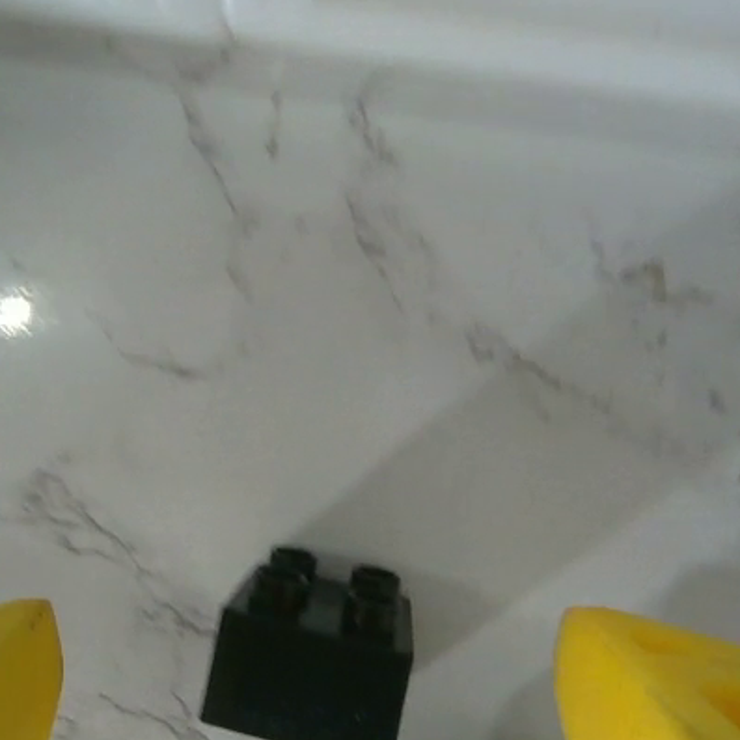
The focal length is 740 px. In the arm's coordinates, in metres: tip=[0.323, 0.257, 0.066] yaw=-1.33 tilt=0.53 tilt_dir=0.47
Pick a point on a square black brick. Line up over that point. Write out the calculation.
Square black brick: pixel (310, 671)
Going straight down, the gripper lands at: (331, 591)
Error right in the picture ≈ -0.003 m
Error up in the picture ≈ -0.012 m
Picture right, in the arm's axes = (cos(yaw), sin(yaw)) = (cos(-1.33), sin(-1.33)) = (0.238, -0.971)
Picture up, in the arm's axes = (-sin(yaw), cos(yaw)) = (0.971, 0.238)
Move = error right × picture right + error up × picture up = -0.003 × (0.238, -0.971) + (-0.012) × (0.971, 0.238) = (-0.012, 0.000) m
Goal = tip + move = (0.323, 0.257) + (-0.012, 0.000) = (0.311, 0.257) m
Distance to move = √((-0.012)² + 0.000²) = 0.012 m
Already lined up (within 0.02 m)? 0.012 < 0.02, so yes
